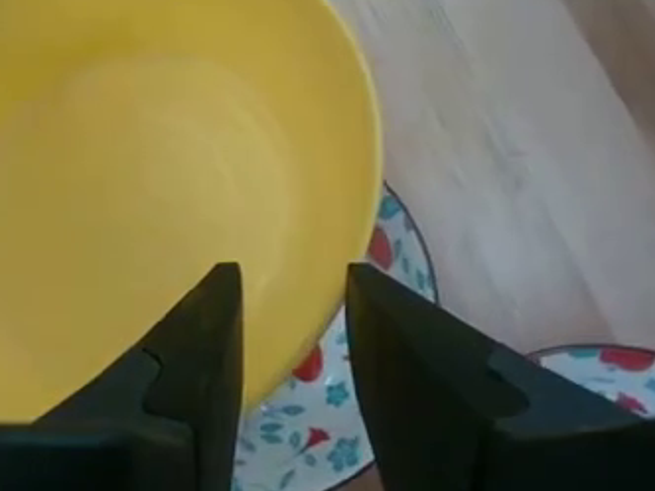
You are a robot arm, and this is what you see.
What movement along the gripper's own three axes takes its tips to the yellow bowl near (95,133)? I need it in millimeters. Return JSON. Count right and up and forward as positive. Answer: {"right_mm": -45, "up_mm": 10, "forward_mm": 57}
